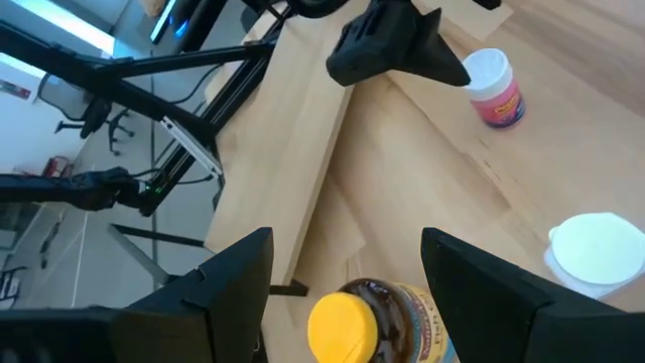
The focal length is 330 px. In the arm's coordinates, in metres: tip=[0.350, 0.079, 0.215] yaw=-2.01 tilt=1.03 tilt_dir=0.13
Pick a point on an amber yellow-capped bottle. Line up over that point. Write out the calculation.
Amber yellow-capped bottle: pixel (353, 328)
Where the gripper would land: (519, 298)
Error right in the image: about -0.066 m
Error up in the image: about -0.024 m
Image right, in the arm's axes = (cos(yaw), sin(yaw)) = (cos(-2.01), sin(-2.01)) = (-0.425, -0.905)
Image up, in the arm's axes = (-sin(yaw), cos(yaw)) = (0.905, -0.425)
Move = error right * image right + error up * image up = -0.066 * (-0.425, -0.905) + (-0.024) * (0.905, -0.425) = (0.006, 0.070) m
New position = tip + move = (0.350, 0.079) + (0.006, 0.070) = (0.356, 0.149) m
Distance to move = sqrt(0.006^2 + 0.070^2) = 0.070 m
Lined up already (within 0.02 m)? 0.070 >= 0.02, so no
